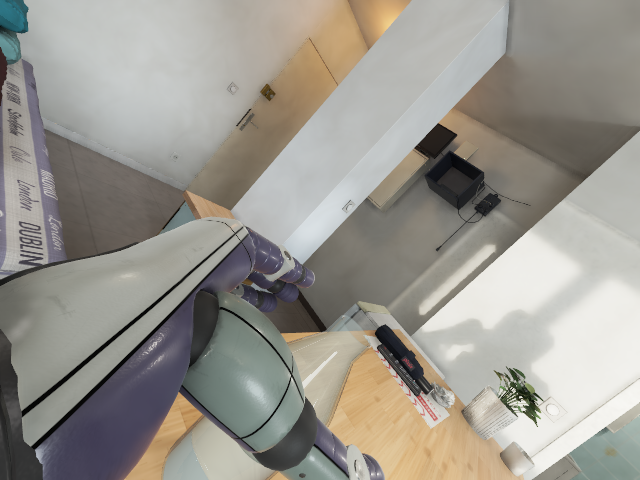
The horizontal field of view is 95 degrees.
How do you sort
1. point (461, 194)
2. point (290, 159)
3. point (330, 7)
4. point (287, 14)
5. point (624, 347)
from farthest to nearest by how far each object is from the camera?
1. point (330, 7)
2. point (287, 14)
3. point (461, 194)
4. point (290, 159)
5. point (624, 347)

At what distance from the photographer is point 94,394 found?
0.047m

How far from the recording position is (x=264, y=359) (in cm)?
8.0

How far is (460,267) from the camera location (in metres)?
2.569

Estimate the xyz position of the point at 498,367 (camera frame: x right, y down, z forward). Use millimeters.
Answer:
(992, 709, 1630)

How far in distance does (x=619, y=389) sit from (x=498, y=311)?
57.6cm

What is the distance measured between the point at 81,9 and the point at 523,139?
3.406 m

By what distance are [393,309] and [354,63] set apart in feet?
9.135

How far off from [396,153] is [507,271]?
99.5 cm

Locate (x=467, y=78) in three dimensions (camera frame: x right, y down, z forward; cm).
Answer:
(93.4, -102.2, 185.7)

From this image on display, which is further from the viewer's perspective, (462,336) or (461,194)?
(461,194)

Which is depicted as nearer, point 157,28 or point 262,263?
point 262,263

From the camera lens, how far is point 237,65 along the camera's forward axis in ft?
8.814

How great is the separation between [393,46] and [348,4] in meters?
1.484

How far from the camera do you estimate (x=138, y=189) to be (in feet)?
8.307

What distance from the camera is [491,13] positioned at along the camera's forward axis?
5.343 feet

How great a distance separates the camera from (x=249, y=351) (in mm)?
78

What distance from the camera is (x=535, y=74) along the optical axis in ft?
6.118

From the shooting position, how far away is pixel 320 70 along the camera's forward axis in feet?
10.517

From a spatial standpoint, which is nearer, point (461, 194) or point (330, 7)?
point (461, 194)

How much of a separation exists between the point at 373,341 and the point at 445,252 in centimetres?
195.5

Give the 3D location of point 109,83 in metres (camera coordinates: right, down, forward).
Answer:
(-1.614, -1.200, 2.250)

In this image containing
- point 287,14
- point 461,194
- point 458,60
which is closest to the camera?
point 458,60
